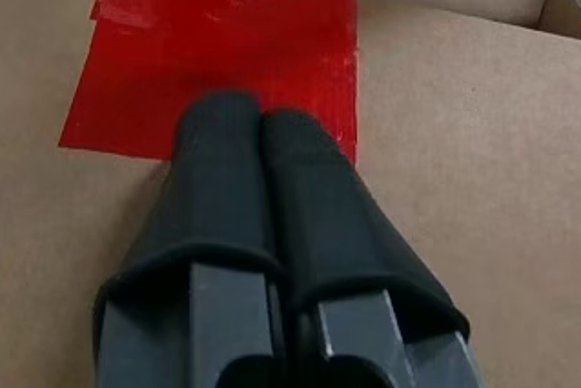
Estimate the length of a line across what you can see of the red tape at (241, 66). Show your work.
Actual span ~ 4.6 cm
Endpoints: (90, 43), (356, 84)
Span in the image = sqrt((356 - 90)**2 + (84 - 43)**2) = 269 px
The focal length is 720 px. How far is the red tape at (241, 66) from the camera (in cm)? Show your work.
Depth = focal length * actual span / span in the image = 720 * 4.6 / 269 = 12.3 cm
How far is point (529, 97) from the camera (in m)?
0.125
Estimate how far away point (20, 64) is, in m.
0.115
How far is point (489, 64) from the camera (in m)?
0.128
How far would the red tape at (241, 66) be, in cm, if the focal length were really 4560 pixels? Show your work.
Depth = focal length * actual span / span in the image = 4560 * 4.6 / 269 = 78.0 cm
